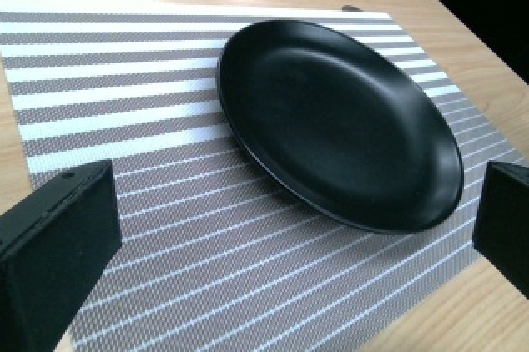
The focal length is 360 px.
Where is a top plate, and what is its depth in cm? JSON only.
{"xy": [337, 124], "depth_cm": 29.8}
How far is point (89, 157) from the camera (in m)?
0.208
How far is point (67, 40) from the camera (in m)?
0.253
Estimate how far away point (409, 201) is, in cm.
26.5
